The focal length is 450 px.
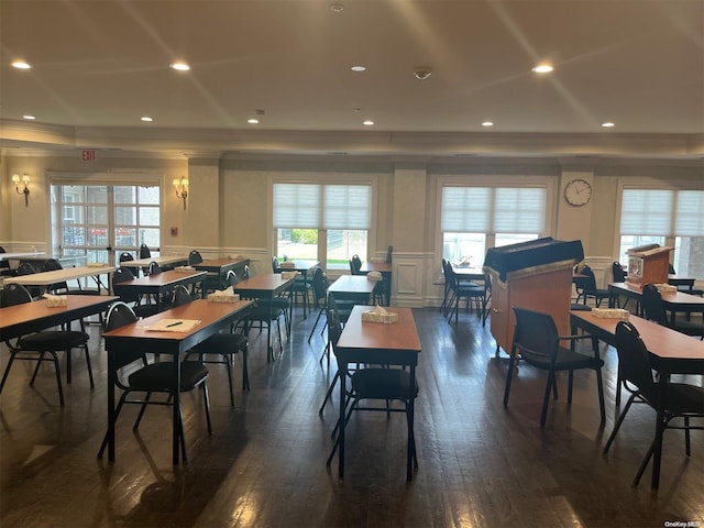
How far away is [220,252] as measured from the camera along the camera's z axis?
28.5ft

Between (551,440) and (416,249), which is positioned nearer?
(551,440)

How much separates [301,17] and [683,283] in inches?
269

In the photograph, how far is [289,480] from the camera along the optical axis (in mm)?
2662

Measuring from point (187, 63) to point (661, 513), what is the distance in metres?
4.81

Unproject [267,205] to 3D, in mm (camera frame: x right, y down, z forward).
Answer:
(-1610, -1126, 8703)

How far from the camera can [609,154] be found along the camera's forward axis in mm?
7441

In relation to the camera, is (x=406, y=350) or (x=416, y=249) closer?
(x=406, y=350)

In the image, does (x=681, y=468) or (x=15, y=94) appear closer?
(x=681, y=468)

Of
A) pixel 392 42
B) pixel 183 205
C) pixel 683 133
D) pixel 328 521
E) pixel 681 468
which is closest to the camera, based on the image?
pixel 328 521

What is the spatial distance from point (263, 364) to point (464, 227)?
516 centimetres

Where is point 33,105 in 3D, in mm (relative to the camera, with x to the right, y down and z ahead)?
(-4180, -2086, 5969)

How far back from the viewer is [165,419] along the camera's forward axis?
135 inches

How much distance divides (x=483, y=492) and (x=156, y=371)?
217cm

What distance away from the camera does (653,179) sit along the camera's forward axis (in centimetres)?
817

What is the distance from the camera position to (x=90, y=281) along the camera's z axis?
33.2ft

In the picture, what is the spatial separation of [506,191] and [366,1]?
20.3 feet

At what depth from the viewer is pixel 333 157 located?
8.54 metres

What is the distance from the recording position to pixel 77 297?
4148 millimetres

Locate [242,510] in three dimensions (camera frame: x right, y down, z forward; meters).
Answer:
(-0.57, 1.29, 2.38)

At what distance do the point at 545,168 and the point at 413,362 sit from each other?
681 centimetres

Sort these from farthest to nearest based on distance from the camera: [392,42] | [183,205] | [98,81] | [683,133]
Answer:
[183,205] → [683,133] → [98,81] → [392,42]

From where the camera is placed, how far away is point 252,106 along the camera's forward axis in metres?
5.81
